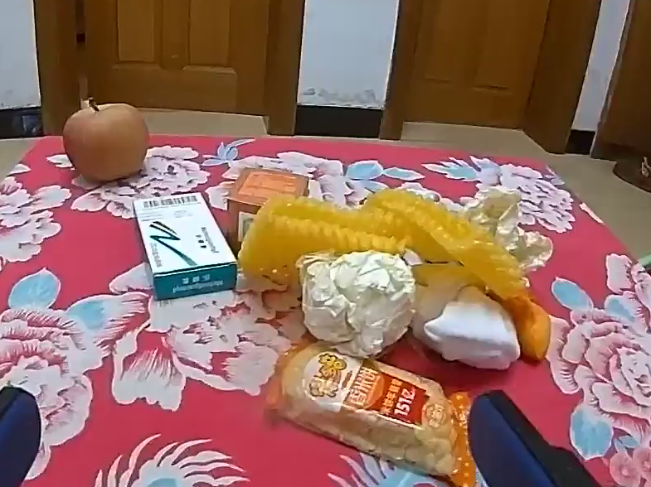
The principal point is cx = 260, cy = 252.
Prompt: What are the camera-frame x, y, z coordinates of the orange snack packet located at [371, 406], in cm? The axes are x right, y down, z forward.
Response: (4.8, 6.8, 20.7)

